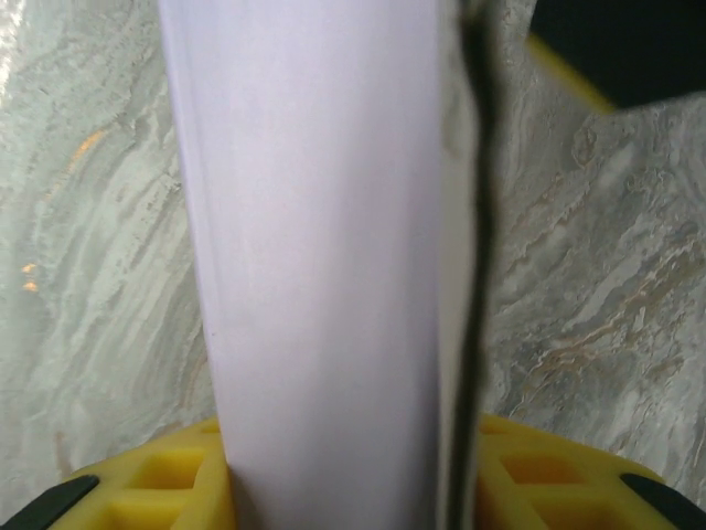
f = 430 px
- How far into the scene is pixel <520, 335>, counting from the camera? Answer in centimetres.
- 24.5 cm
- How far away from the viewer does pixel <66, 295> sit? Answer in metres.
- 0.182 m
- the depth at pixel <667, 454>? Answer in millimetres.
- 287 mm
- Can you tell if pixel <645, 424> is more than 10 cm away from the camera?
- Yes
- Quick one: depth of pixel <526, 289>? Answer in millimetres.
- 244 mm
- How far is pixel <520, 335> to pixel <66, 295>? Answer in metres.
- 0.228 m
